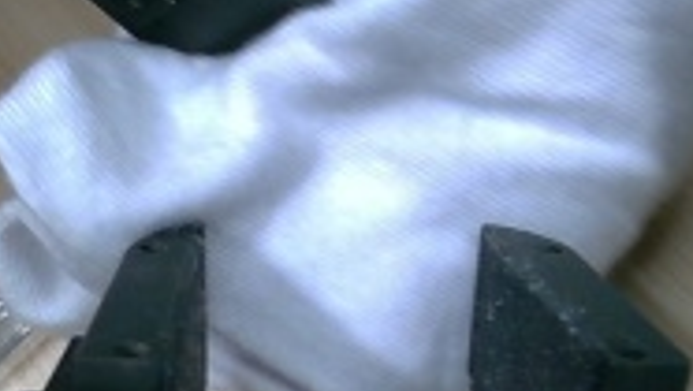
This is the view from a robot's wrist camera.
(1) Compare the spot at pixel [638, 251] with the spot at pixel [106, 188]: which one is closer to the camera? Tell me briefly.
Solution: The spot at pixel [106, 188] is closer.
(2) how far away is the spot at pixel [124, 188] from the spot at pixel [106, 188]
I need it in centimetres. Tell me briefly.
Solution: Just about 0.2 cm.
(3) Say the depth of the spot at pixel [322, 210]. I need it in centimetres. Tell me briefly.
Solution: Roughly 11.8 cm from the viewpoint.
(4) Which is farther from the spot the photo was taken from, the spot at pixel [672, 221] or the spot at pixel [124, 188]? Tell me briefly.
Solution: Farther: the spot at pixel [672, 221]
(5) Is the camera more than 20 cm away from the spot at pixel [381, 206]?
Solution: no
